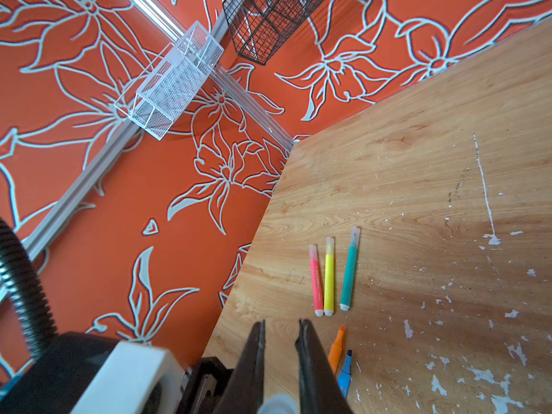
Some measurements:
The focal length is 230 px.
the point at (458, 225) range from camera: 30.1 cm.
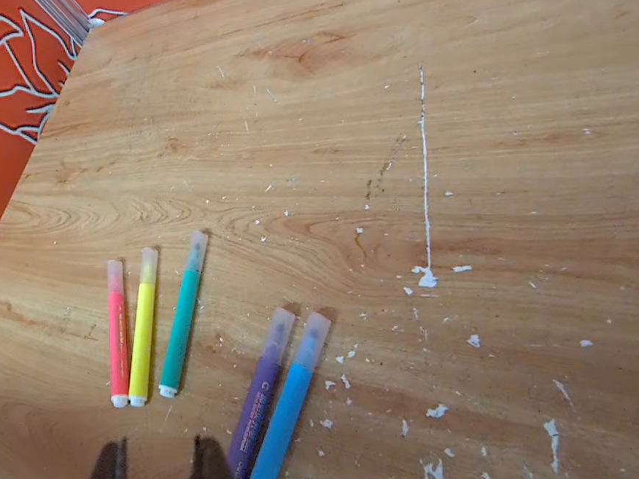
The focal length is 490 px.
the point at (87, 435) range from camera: 40.4 cm.
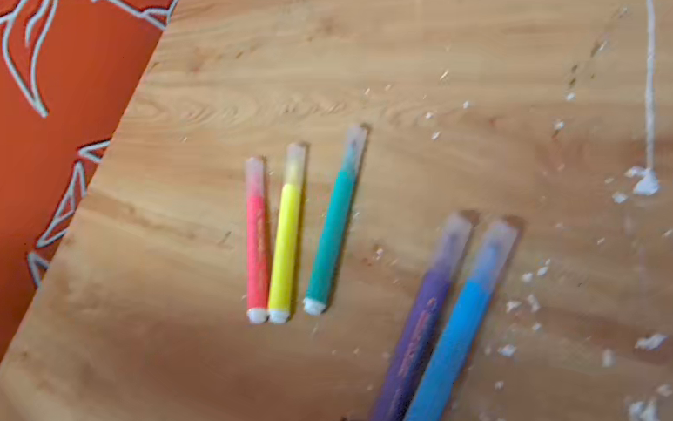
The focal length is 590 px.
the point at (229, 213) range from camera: 51.2 cm.
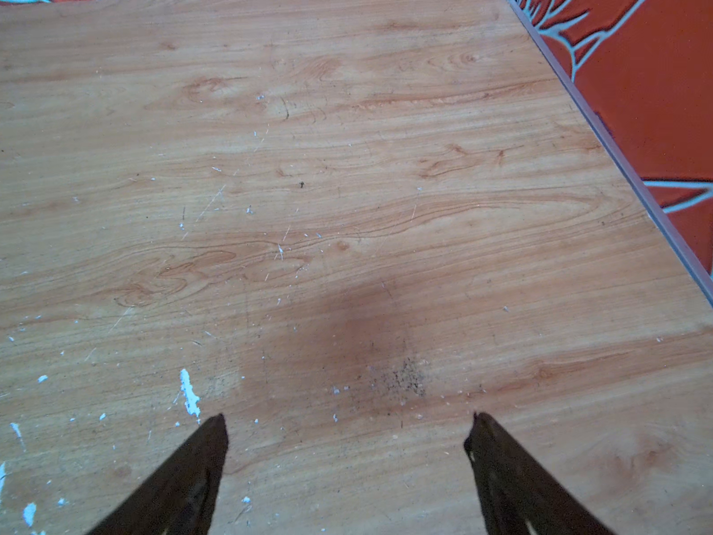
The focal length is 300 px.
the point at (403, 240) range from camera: 23.6 cm.
